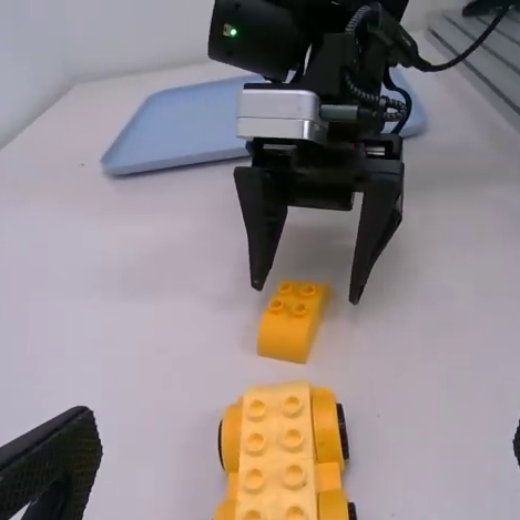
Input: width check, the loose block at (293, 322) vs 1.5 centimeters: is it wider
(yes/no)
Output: yes
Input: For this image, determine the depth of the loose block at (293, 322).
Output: around 0.263 meters
